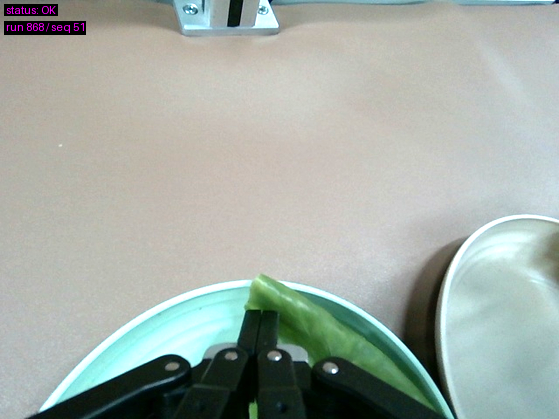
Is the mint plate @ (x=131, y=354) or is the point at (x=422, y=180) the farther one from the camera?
The point at (x=422, y=180).
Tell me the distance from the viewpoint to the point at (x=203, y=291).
About 15.7 centimetres.
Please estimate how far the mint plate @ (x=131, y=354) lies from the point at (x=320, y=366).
About 8.9 centimetres.
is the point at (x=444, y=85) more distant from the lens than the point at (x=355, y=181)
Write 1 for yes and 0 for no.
1
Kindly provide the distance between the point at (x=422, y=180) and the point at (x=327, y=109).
About 9.2 centimetres.
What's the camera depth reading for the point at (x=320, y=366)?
About 11.1 centimetres.
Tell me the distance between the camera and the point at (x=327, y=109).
About 26.7 centimetres.
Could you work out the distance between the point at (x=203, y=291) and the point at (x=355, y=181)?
About 13.8 centimetres.
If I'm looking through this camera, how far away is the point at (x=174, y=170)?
About 21.3 centimetres.
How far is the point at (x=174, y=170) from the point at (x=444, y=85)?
About 26.0 centimetres.
